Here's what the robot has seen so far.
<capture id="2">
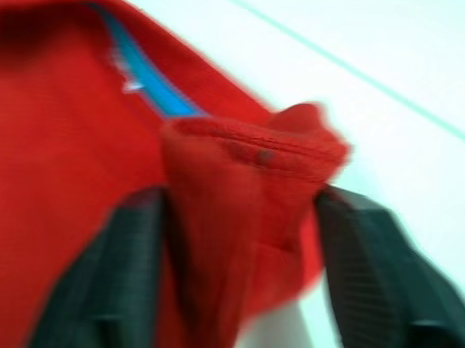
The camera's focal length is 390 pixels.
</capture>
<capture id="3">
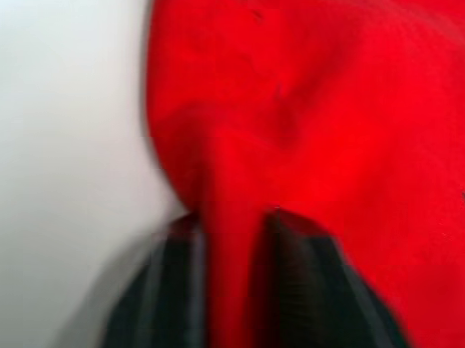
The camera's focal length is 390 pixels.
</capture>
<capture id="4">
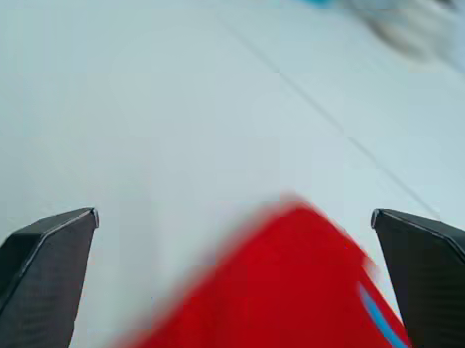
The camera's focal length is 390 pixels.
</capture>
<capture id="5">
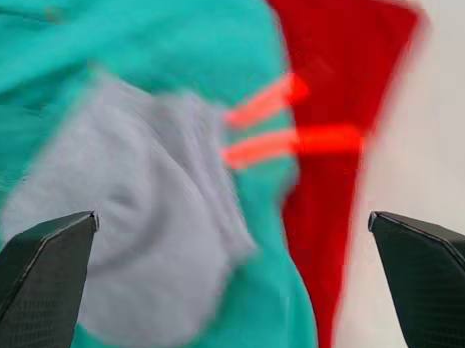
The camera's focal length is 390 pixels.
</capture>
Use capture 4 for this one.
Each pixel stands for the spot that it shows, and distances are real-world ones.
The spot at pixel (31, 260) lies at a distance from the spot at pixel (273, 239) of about 17 centimeters.
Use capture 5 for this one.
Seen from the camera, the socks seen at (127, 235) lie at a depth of 15 centimeters.
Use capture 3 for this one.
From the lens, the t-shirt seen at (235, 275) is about 8 centimeters away.
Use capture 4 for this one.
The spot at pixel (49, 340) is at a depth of 7 centimeters.
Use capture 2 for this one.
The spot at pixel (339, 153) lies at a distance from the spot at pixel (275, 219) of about 2 centimeters.
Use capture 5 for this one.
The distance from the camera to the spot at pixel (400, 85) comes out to 21 centimeters.
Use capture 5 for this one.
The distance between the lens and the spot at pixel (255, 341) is 15 centimeters.
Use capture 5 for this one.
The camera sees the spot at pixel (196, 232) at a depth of 15 centimeters.
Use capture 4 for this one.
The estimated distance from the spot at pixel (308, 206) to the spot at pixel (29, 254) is 21 centimeters.
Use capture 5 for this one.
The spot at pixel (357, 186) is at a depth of 19 centimeters.
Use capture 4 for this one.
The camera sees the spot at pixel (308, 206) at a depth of 26 centimeters.
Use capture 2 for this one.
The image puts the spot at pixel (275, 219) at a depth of 9 centimeters.
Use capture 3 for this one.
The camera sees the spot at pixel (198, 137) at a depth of 10 centimeters.
